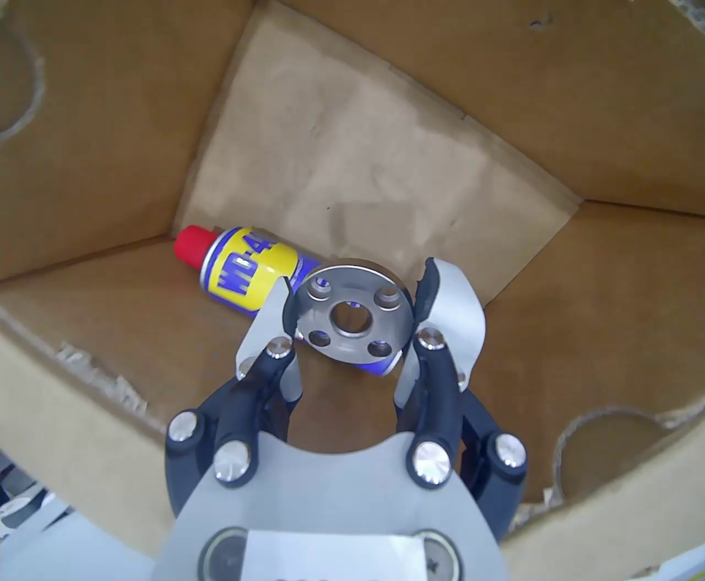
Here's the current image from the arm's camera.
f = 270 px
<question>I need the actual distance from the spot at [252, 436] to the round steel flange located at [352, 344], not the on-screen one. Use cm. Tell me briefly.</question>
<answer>Approximately 6.9 cm.</answer>
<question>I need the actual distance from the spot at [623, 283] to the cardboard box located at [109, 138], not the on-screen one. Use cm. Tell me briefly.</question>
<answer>Approximately 30.3 cm.</answer>
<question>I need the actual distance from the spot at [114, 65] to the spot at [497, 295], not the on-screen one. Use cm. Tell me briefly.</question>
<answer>Approximately 30.3 cm.</answer>
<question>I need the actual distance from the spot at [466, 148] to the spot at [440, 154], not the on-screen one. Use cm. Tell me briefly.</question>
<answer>Approximately 1.9 cm.</answer>
